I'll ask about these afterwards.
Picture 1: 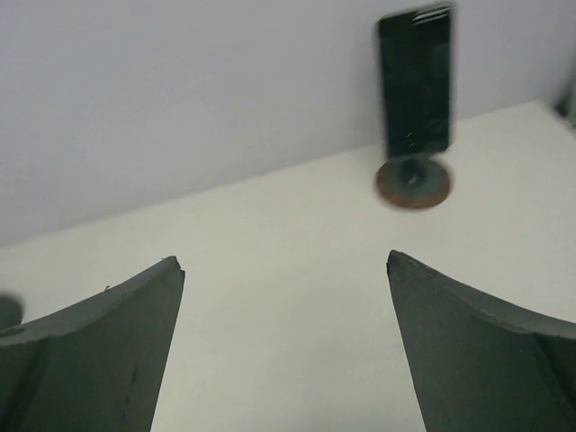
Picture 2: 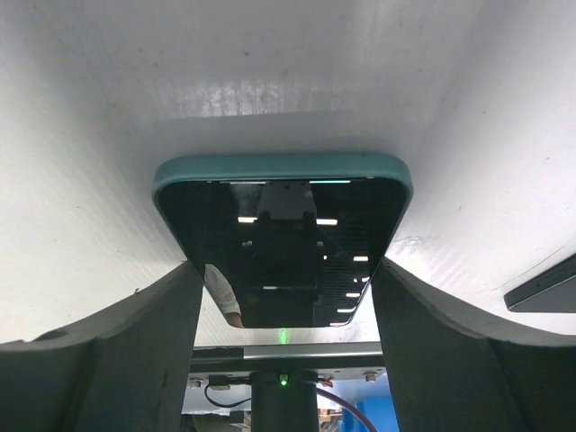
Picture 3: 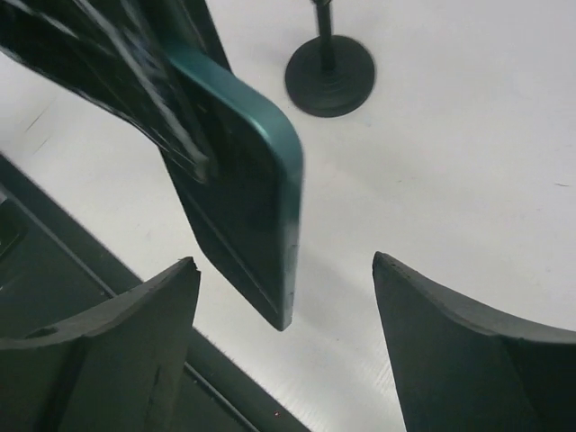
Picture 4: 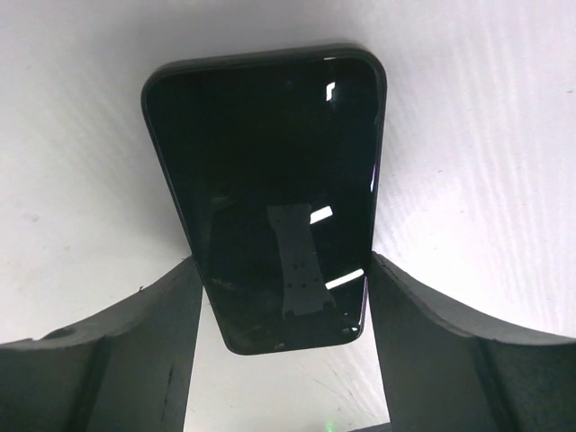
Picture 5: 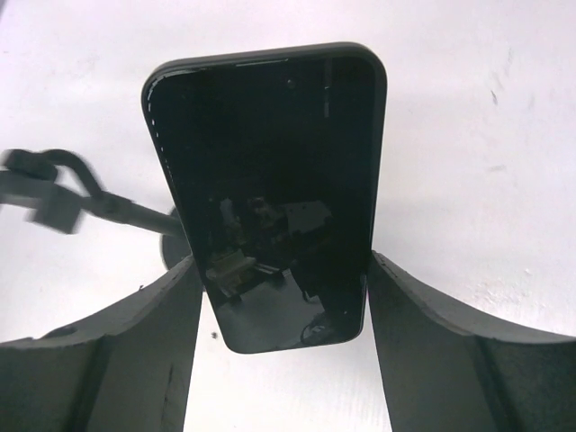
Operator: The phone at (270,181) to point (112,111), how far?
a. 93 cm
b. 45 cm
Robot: b. 45 cm
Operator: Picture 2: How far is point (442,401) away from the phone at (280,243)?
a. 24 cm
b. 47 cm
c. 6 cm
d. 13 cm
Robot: c. 6 cm
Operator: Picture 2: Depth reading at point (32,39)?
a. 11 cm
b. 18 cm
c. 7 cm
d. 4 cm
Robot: c. 7 cm
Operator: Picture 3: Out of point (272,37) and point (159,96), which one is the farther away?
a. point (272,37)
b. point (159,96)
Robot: a. point (272,37)
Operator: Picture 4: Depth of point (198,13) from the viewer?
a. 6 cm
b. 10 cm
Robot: b. 10 cm
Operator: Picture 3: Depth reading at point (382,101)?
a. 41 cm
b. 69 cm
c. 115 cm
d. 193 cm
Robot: a. 41 cm
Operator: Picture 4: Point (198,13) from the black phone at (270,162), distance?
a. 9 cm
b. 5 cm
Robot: b. 5 cm
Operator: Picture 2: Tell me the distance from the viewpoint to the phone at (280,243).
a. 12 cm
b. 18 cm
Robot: a. 12 cm
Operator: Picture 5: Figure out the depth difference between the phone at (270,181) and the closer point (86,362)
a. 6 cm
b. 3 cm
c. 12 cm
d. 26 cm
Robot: a. 6 cm
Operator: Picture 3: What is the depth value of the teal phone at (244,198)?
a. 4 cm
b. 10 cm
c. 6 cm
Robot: b. 10 cm
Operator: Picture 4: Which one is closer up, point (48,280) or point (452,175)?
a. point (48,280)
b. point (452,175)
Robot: b. point (452,175)
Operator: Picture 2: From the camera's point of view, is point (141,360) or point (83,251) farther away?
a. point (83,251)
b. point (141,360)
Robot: a. point (83,251)
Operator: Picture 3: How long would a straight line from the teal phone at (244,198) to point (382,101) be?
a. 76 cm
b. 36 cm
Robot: b. 36 cm
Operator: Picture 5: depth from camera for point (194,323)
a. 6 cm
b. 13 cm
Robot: b. 13 cm
